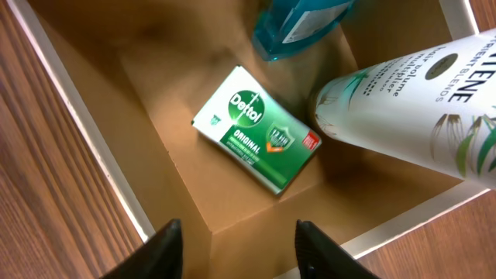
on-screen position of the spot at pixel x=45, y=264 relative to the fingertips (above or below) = Below
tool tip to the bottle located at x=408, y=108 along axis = 2.1 centimetres
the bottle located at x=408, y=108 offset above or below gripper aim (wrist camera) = Up: 4.2 centimetres
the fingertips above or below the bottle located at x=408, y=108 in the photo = Below
